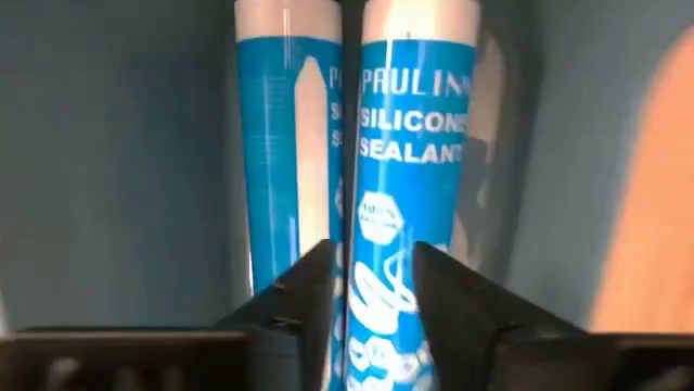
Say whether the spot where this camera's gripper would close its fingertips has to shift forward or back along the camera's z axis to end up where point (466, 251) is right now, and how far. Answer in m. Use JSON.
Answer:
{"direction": "forward", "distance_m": 0.073}

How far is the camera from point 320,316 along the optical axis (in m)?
0.076

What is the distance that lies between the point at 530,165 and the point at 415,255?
8.5cm

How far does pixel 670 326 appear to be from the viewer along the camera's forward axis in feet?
0.582

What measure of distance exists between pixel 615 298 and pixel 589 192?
9.7 centimetres

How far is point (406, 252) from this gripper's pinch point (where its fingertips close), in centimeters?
0.8

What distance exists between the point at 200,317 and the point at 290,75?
0.137m

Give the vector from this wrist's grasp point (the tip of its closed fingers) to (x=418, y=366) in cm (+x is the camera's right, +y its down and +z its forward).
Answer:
(1.4, 3.9, 1.2)

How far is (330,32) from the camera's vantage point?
115 millimetres

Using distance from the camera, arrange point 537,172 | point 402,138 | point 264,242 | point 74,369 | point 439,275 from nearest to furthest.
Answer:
point 74,369 < point 439,275 < point 402,138 < point 264,242 < point 537,172

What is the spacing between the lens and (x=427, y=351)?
0.396 ft

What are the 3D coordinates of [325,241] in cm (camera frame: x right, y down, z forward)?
(-0.7, 1.3, 10.4)

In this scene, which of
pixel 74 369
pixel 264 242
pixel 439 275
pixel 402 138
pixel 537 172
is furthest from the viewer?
pixel 537 172

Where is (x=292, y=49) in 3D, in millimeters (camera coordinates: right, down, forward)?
(-18, -47, 111)

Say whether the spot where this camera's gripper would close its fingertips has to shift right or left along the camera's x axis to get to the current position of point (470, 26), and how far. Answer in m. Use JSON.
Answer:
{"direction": "right", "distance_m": 0.025}

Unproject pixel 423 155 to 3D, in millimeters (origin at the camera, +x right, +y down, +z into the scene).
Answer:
(22, -13, 104)

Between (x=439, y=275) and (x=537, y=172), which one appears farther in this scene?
(x=537, y=172)

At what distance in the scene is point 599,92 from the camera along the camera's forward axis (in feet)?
0.385

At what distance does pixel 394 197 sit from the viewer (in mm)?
108

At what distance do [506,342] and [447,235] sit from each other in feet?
0.197

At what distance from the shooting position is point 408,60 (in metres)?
0.099

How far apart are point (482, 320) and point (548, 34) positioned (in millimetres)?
125

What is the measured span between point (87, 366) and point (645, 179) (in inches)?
8.41

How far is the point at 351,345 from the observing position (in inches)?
5.04

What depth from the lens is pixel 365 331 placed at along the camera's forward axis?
0.397 ft

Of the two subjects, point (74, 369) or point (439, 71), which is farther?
point (439, 71)
